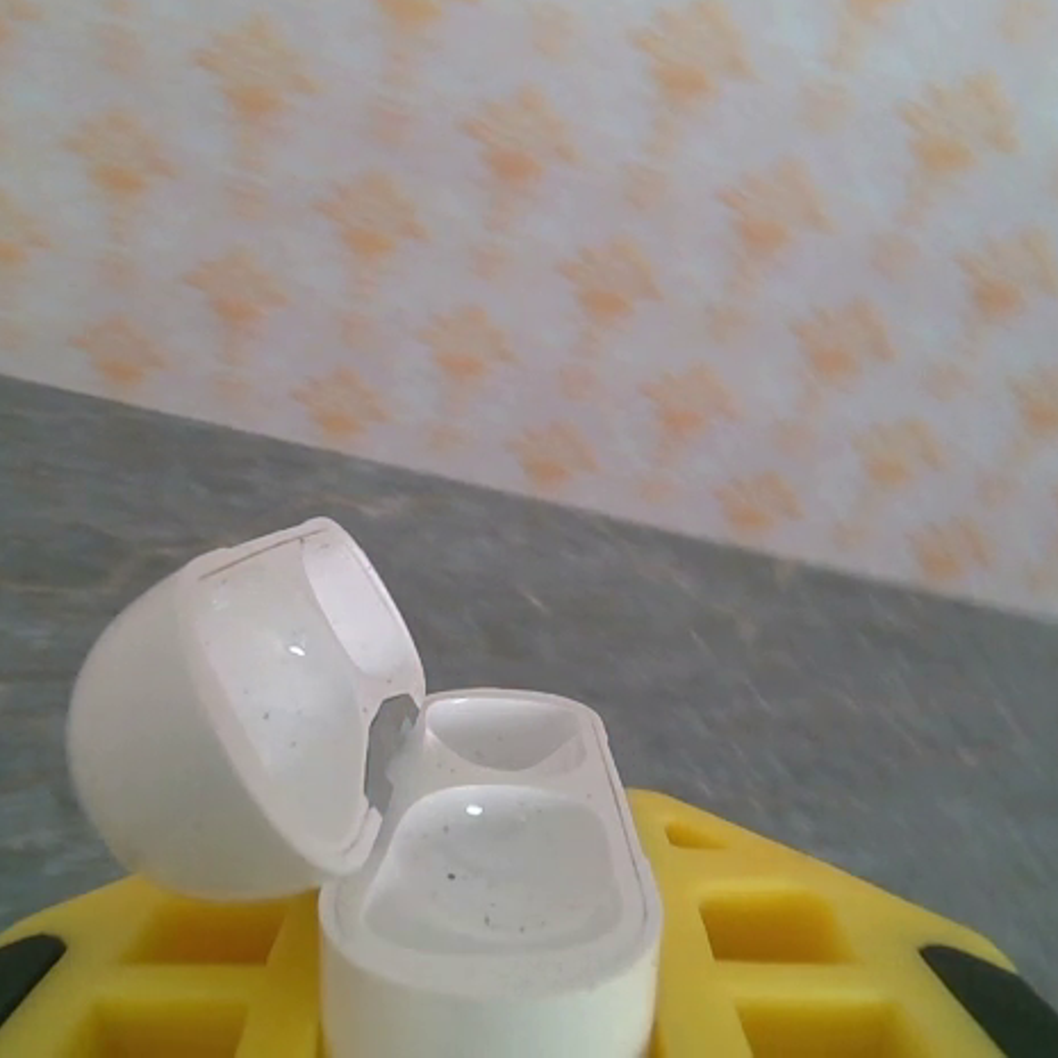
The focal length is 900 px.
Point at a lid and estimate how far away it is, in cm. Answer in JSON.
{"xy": [246, 704], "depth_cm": 6.4}
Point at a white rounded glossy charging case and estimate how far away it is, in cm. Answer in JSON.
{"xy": [262, 749], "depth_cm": 6.3}
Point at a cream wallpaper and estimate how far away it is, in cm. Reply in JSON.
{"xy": [817, 262], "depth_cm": 50.4}
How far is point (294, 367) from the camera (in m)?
0.57
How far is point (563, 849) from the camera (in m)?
0.07
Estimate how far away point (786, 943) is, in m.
0.07
